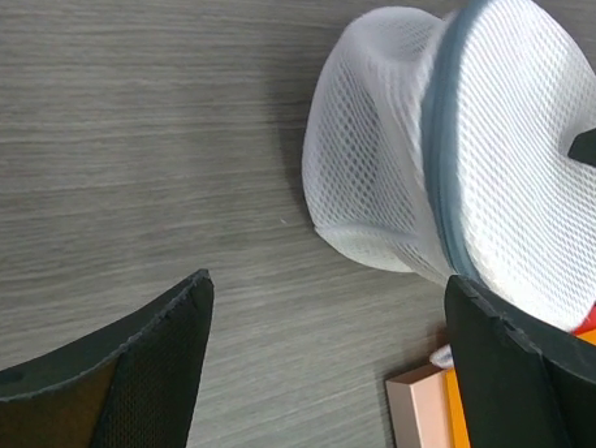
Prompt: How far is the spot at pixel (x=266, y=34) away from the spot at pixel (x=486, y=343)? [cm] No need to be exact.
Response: ~24 cm

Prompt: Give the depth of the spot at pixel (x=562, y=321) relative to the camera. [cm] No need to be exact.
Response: ~22 cm

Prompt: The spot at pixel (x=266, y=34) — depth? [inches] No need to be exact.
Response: ~12 in

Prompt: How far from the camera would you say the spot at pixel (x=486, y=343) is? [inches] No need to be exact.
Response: ~4 in

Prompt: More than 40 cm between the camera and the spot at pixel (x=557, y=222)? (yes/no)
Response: no

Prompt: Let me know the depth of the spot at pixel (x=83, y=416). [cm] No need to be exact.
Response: ~8 cm

